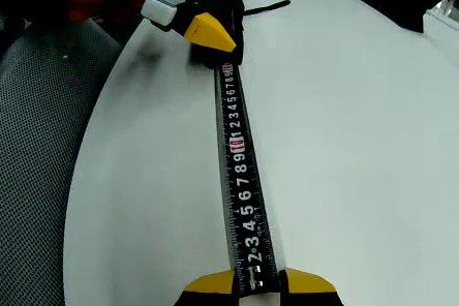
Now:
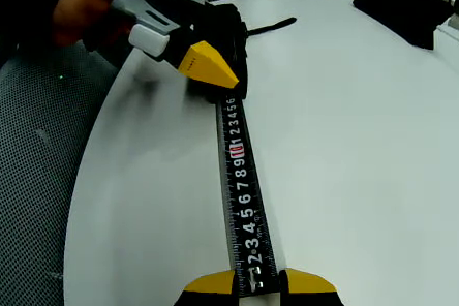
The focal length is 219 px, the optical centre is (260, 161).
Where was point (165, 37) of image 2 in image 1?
[173, 9]
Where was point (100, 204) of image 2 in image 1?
[105, 160]
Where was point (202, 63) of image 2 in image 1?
[205, 30]
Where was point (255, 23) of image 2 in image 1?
[252, 4]
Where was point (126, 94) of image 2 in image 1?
[131, 67]
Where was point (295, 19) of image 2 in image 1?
[289, 1]
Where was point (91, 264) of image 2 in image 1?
[93, 215]
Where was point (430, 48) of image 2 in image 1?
[420, 31]
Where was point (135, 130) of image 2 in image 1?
[140, 95]
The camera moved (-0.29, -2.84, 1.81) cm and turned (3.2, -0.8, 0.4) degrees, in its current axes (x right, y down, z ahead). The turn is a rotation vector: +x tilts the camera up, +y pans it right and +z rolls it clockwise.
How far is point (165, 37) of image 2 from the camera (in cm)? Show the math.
Match in image 1: (173, 9)
Lens distortion: too large to triangulate
Estimated depth ≈ 13.9 cm
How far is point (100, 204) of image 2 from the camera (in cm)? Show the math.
Match in image 1: (105, 160)
Lens distortion: too large to triangulate
Estimated depth ≈ 15.3 cm
